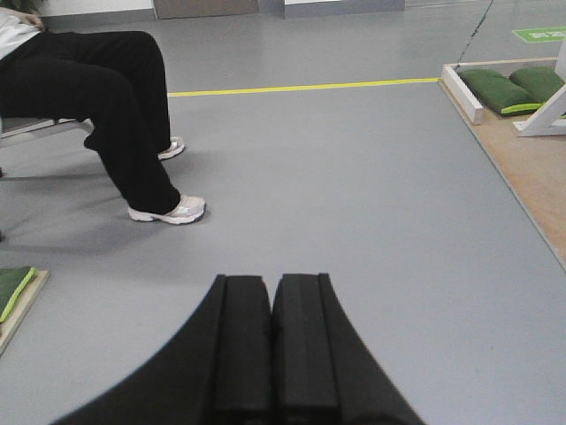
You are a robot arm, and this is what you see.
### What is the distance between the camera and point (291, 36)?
It's roughly 11 ft from the lens.

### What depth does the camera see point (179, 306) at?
Maybe 4 ft.

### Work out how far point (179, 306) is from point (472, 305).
Roughly 3 ft.

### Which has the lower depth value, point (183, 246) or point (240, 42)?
Closer: point (183, 246)

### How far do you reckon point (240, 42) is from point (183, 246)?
Around 7 ft.

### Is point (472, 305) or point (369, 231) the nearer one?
Closer: point (472, 305)

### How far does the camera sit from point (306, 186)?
Roughly 6 ft.

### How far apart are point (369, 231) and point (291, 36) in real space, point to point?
approx 7 ft

